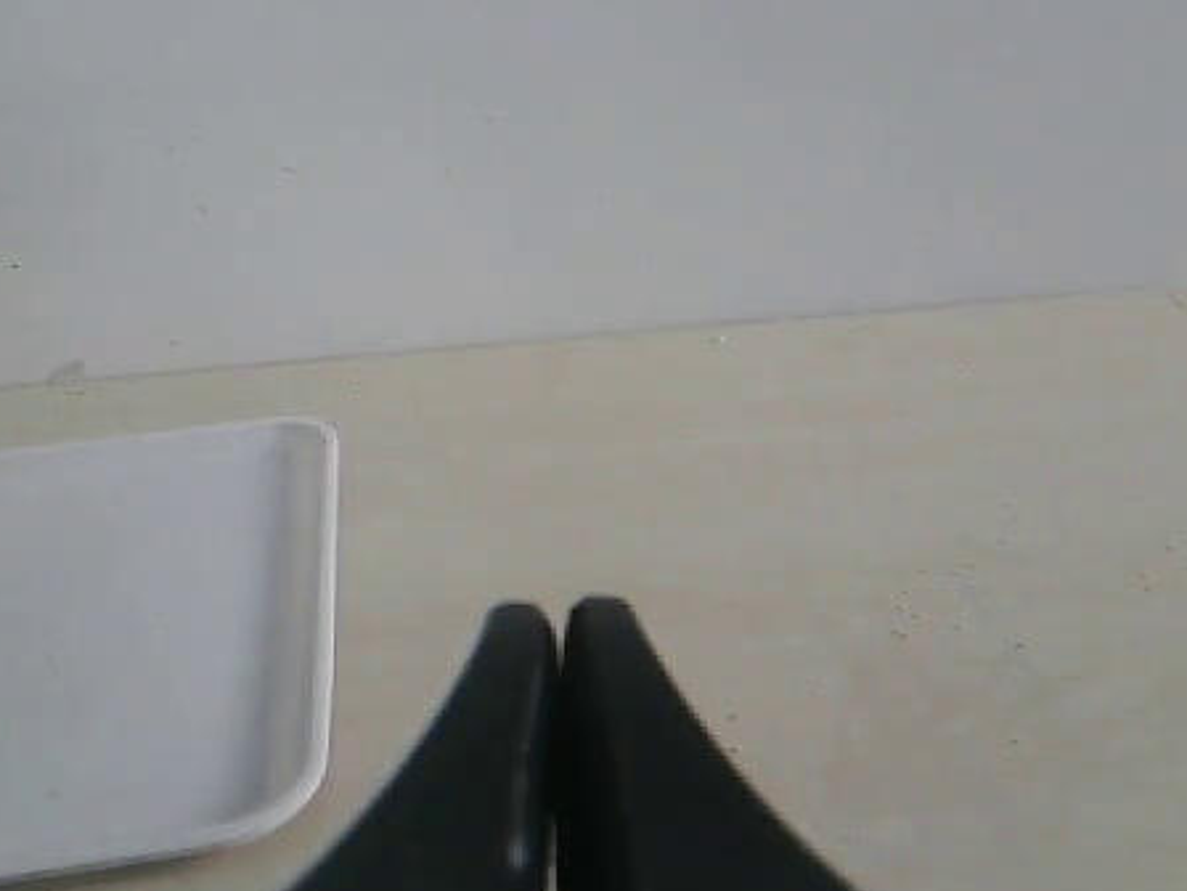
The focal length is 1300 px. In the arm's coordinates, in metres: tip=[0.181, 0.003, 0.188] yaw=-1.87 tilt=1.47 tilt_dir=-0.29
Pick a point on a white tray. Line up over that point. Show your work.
White tray: pixel (56, 666)
Where the gripper would land: below the picture
Offset right in the picture ≈ -0.196 m
Offset up in the picture ≈ 0.278 m
Picture right, in the arm's axes = (cos(yaw), sin(yaw)) = (cos(-1.87), sin(-1.87)) = (-0.295, -0.956)
Picture up, in the arm's axes = (-sin(yaw), cos(yaw)) = (0.956, -0.295)
Move = offset right × picture right + offset up × picture up = -0.196 × (-0.295, -0.956) + 0.278 × (0.956, -0.295) = (0.324, 0.105) m
Target = tip + move = (0.181, 0.003) + (0.324, 0.105) = (0.505, 0.108) m
Length of the move = √(0.324² + 0.105²) = 0.341 m
Lined up already (within 0.02 m)? 0.341 ≥ 0.02, so no
